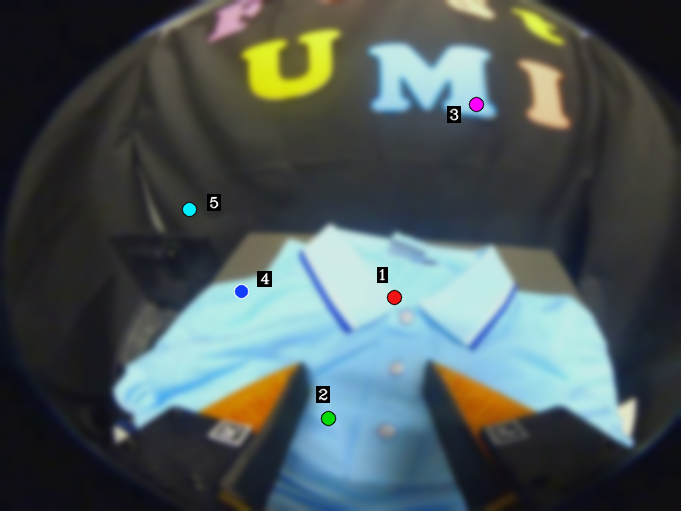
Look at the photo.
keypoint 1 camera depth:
184 millimetres
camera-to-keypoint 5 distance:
831 millimetres
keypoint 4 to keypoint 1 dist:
133 millimetres
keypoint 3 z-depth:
501 millimetres
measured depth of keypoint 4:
210 millimetres
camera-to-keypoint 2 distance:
114 millimetres
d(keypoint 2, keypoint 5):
976 millimetres
